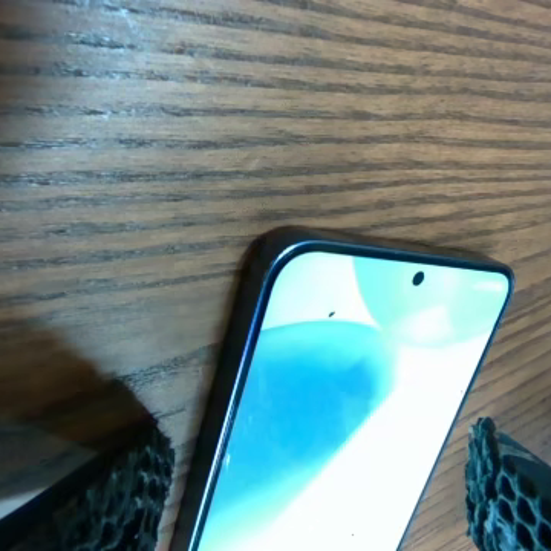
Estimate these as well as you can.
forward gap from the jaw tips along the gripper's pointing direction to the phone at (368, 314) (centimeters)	2.0
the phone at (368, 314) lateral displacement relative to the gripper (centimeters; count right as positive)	+1.0
